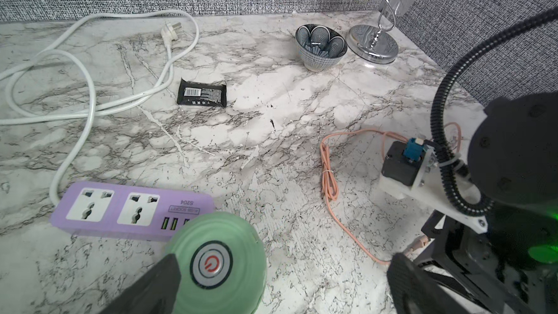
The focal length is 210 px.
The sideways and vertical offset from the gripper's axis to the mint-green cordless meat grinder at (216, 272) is 4.4 cm to the left and 5.1 cm down.
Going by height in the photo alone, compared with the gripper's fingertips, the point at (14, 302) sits lower.
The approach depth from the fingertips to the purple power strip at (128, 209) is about 11.2 cm.
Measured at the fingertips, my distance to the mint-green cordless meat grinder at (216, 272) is 7.4 cm.
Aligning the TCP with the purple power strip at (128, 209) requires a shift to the left.
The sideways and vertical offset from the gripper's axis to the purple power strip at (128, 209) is 16.5 cm to the left and 7.5 cm down.
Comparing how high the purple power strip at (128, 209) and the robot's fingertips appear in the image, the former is higher.
